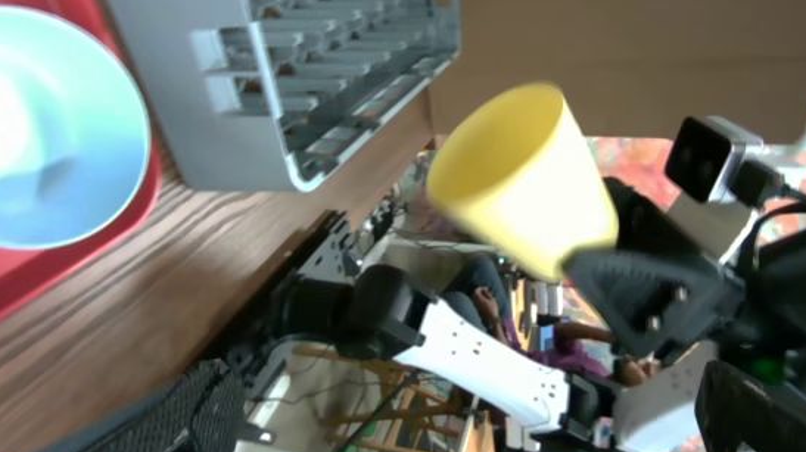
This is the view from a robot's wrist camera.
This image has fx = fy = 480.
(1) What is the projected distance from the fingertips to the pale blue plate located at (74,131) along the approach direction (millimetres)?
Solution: ~212 mm
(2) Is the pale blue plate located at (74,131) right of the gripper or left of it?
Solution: left
